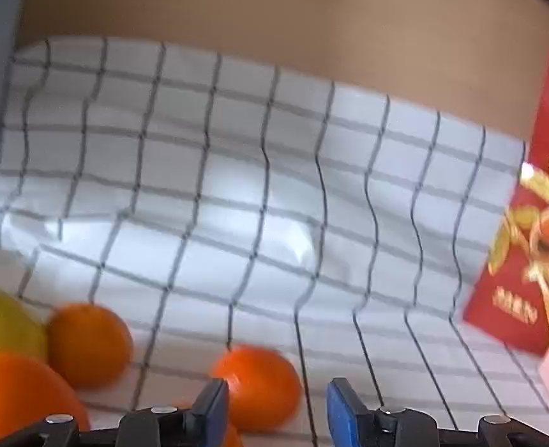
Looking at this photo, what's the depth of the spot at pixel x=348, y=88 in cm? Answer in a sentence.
The spot at pixel x=348, y=88 sits 38.2 centimeters from the camera.
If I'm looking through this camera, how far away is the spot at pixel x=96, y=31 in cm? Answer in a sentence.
The spot at pixel x=96, y=31 has a depth from the camera of 35.5 centimeters.
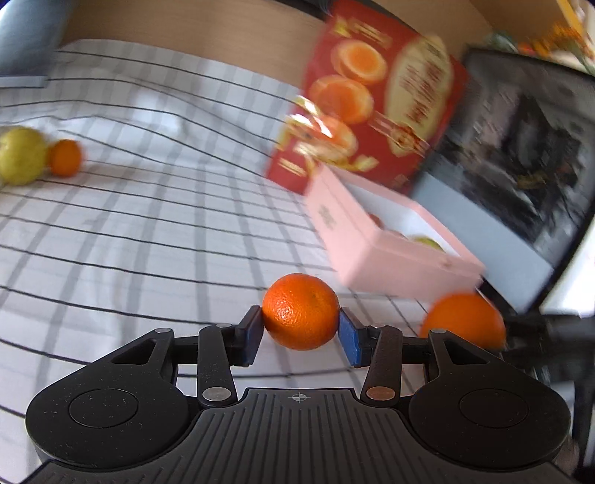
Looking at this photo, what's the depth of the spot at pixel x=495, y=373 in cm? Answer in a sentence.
The spot at pixel x=495, y=373 sits 5.7 centimeters from the camera.
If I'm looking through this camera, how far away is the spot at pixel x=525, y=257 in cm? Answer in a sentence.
The spot at pixel x=525, y=257 has a depth from the camera of 29.1 centimeters.
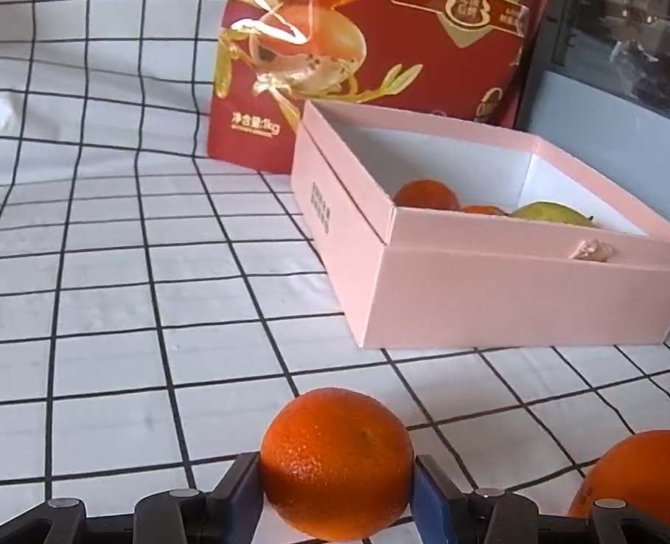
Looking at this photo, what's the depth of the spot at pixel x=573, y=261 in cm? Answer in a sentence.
The spot at pixel x=573, y=261 sits 24.5 centimeters from the camera.
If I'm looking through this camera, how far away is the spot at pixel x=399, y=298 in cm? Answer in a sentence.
The spot at pixel x=399, y=298 has a depth from the camera of 23.4 centimeters.
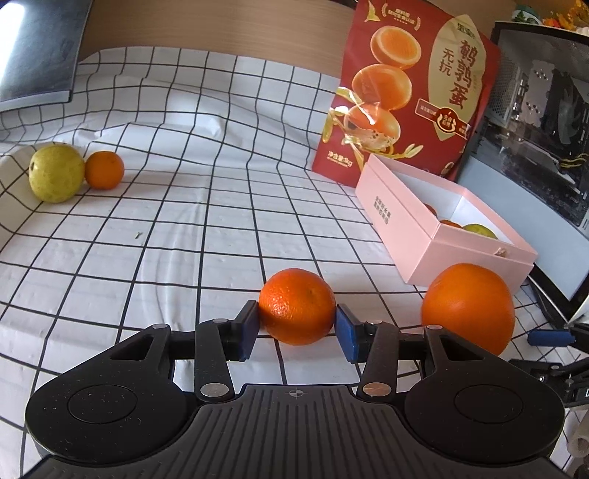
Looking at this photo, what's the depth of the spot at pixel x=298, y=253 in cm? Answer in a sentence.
The spot at pixel x=298, y=253 sits 24.3 centimeters from the camera.
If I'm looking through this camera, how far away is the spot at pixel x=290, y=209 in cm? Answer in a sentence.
The spot at pixel x=290, y=209 has a depth from the camera of 30.8 centimeters.
